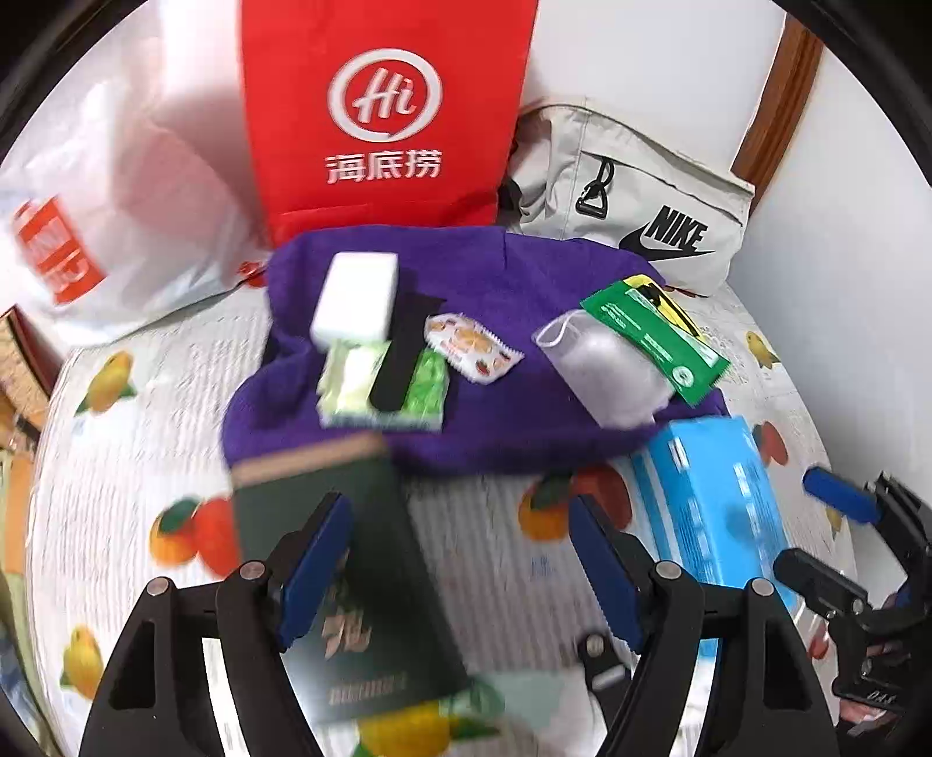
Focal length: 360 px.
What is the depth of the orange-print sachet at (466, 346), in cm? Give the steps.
Actual span: about 6.7 cm
Edge pixels: (427, 318), (505, 374)
Span in pixels = sqrt((505 - 427)^2 + (374 - 318)^2) = 96 px
Distance from the camera = focal length * actual span / span in pixels = 360 * 6.7 / 96 = 25.1 cm
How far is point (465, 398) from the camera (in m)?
0.238
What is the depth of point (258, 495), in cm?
13.2
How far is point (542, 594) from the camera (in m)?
0.185
